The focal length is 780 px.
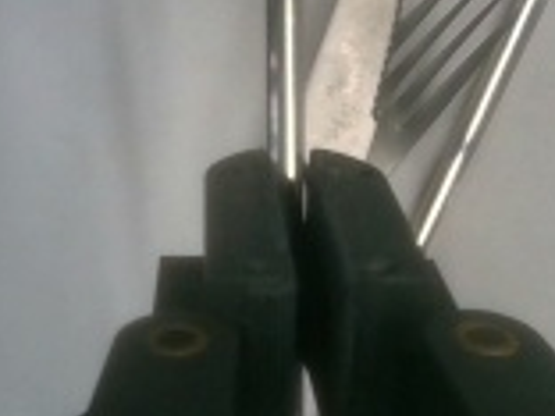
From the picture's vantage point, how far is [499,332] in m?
0.072

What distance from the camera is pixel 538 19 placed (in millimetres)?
205

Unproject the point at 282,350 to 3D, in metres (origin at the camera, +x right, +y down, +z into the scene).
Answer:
(0.000, 0.014, 0.077)

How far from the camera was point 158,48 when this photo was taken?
0.629ft

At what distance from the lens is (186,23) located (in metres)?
0.193

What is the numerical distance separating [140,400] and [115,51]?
143mm

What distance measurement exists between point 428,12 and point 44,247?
115 mm

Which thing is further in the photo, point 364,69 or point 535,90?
point 535,90

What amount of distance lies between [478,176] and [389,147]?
0.024 meters

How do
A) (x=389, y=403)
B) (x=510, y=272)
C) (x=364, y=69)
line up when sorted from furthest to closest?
(x=510, y=272), (x=364, y=69), (x=389, y=403)

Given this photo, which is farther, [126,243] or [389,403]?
[126,243]

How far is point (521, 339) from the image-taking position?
0.234 ft

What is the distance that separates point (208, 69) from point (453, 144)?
2.59 inches

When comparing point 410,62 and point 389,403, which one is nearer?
point 389,403

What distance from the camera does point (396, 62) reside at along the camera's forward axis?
7.89 inches

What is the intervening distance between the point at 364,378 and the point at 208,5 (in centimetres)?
13.8

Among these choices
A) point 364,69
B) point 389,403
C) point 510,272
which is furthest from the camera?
point 510,272

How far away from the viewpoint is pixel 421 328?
7.4cm

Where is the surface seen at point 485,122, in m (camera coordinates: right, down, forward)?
(0.053, -0.022, 0.203)

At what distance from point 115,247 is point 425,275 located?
12.6 cm

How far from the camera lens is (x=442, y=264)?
0.202m

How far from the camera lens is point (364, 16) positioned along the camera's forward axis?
182 mm

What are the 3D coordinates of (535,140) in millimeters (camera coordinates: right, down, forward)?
(66, -18, 205)
